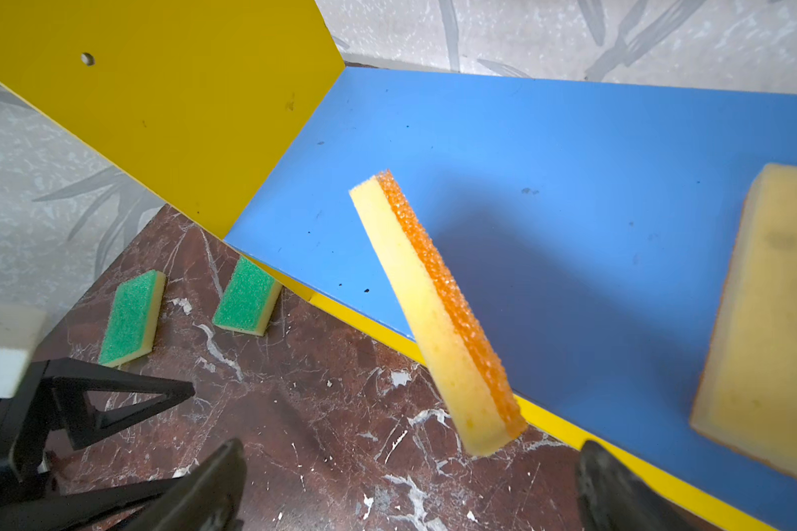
**From the camera's view, the green sponge near <247, 304> is on which side of the pale sponge near <796, 400>: left or right?**
left

**Which of the pale sponge near <796, 400> or the green sponge near <247, 304> could be slid left, as the camera sees it, without getting any closer to the other?**
the green sponge

**If the only one of the pale sponge near <796, 400> and the green sponge near <247, 304> left unmoved is the one nearest the lens, is the pale sponge near <796, 400> left unmoved?**
yes

**If a lamp at the camera lit two equally pale objects, which would get less light, the green sponge near <247, 304> or the pale sponge near <796, 400>?**
the green sponge

